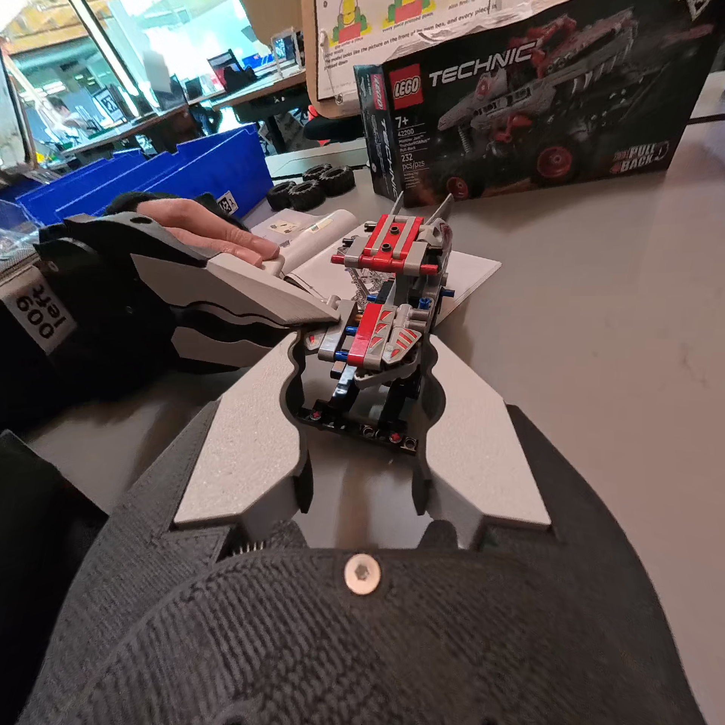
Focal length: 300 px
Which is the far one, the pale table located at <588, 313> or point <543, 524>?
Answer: It would be the pale table located at <588, 313>.
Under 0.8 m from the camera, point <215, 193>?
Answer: yes
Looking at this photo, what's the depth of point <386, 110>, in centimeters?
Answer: It's 32.5 cm away.
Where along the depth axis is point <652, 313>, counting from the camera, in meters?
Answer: It's roughly 0.200 m from the lens.
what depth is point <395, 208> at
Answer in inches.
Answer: Roughly 8.5 in.
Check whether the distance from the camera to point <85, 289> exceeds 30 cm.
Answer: no
